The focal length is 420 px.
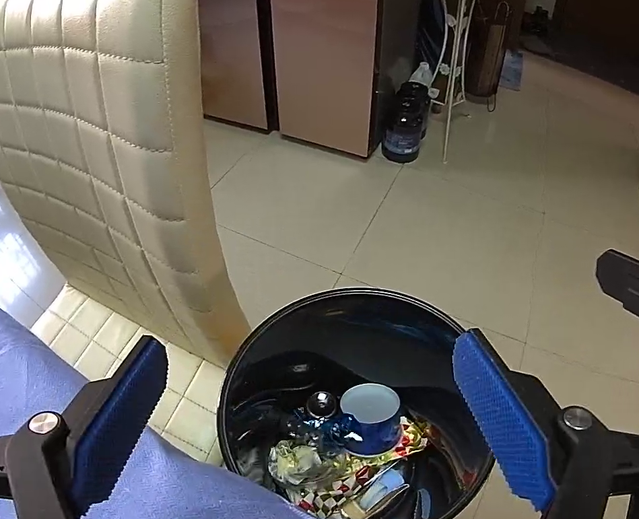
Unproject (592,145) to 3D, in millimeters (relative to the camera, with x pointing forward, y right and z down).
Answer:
(1719, 1401, -547)

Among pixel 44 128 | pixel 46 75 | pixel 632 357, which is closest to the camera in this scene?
pixel 46 75

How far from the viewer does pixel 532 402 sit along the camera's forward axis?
0.08m

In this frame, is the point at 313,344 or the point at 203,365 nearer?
the point at 313,344

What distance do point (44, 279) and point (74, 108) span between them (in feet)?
4.05

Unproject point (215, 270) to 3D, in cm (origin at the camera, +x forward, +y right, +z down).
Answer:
(38.1, -9.8, 1.2)

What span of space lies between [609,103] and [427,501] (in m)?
2.71

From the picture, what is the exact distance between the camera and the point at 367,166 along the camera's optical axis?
1.56m

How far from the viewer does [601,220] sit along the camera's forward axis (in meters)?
1.39

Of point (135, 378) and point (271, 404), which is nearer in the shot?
point (135, 378)

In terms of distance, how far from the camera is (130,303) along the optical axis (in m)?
0.55

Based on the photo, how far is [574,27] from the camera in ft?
9.00

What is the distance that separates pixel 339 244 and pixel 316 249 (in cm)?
7.6

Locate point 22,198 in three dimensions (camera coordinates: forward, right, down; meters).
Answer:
(0.454, -0.404, -0.075)

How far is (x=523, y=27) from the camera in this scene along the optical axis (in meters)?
2.72

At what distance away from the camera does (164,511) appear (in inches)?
7.42

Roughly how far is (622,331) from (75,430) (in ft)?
4.80

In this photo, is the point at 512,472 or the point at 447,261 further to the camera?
the point at 447,261

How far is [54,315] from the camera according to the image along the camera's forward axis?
615 millimetres

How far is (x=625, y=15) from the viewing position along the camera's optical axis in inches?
93.53

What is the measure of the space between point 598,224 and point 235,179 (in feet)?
4.74

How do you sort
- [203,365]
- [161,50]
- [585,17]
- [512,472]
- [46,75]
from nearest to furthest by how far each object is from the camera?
1. [512,472]
2. [161,50]
3. [46,75]
4. [203,365]
5. [585,17]

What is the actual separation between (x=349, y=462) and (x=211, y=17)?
1.52m
